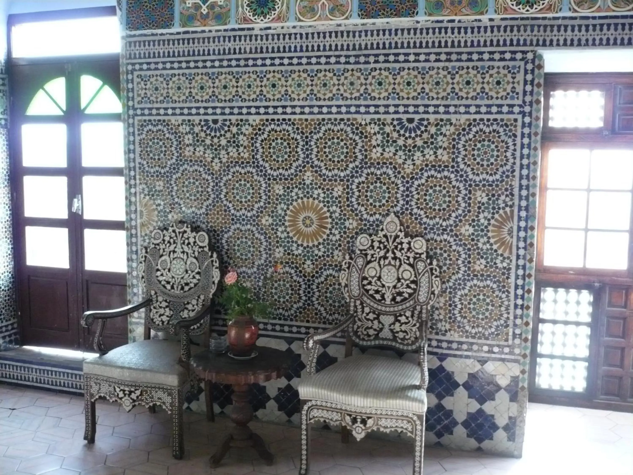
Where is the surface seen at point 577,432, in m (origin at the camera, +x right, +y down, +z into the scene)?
(1.69, 1.26, 4.08)

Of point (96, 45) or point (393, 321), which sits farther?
point (96, 45)

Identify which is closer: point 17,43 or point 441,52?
point 441,52

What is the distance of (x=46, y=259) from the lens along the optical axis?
16.6ft

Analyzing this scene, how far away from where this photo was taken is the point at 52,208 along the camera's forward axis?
4.98 metres

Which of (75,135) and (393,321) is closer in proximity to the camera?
(393,321)

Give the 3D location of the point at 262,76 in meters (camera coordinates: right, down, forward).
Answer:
(-0.36, -1.06, 4.14)

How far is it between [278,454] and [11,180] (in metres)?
3.09

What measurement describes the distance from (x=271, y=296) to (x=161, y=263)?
0.78 meters

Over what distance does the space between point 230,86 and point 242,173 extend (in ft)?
1.93

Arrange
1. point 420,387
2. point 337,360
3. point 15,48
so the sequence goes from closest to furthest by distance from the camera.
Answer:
point 420,387 → point 337,360 → point 15,48

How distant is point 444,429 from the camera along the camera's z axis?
397cm

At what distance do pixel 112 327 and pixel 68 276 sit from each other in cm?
56

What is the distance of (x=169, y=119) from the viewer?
4.36 meters

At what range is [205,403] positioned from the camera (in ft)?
14.6

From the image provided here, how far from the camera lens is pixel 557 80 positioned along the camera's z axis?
4219mm

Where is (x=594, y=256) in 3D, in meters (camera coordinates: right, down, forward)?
(1.91, 0.13, 4.33)

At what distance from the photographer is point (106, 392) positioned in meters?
3.81

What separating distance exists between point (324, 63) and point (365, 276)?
138 centimetres

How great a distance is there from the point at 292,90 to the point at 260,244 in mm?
1037

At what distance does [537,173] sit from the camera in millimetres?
3746

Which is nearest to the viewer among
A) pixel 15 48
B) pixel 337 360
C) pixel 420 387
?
pixel 420 387

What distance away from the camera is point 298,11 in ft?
13.2
